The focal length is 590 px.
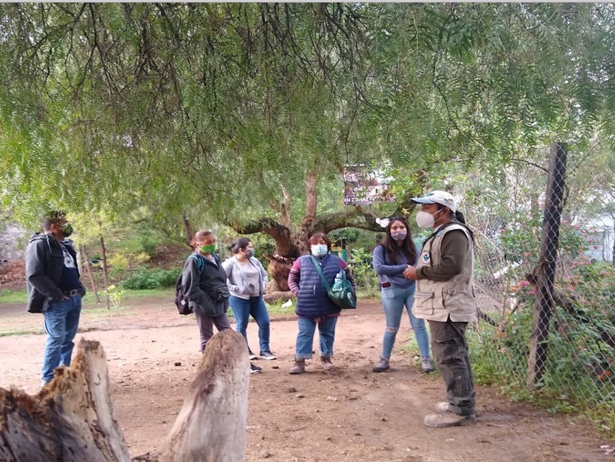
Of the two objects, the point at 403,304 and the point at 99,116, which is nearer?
the point at 99,116

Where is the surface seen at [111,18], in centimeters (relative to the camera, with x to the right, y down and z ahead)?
(-99, -107, 294)

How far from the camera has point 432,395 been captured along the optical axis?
4.17 meters

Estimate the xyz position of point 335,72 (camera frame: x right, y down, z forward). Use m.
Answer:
(0.13, -0.78, 2.92)

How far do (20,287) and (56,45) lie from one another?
11.2 metres

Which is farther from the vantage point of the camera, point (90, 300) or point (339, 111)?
point (90, 300)

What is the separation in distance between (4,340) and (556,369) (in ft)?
21.5

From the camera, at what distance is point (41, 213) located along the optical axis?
136 inches

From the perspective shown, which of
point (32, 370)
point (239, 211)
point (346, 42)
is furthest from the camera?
point (32, 370)

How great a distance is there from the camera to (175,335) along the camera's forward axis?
25.4ft

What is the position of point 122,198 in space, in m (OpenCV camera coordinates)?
(-1.08, -0.19, 3.40)

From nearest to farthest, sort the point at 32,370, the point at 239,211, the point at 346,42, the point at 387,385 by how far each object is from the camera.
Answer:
1. the point at 346,42
2. the point at 239,211
3. the point at 387,385
4. the point at 32,370

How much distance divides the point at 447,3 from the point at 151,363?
4385 mm

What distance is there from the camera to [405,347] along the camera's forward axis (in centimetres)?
585

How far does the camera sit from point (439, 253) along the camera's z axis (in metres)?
3.32

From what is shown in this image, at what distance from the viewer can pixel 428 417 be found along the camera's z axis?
3.48 metres

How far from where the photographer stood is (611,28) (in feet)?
8.57

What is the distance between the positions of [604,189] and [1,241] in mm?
11353

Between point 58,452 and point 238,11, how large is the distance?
89.0 inches

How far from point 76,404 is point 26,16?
229 cm

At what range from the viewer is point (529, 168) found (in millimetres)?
4214

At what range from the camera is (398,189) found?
5850 millimetres

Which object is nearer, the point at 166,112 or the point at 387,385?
the point at 166,112
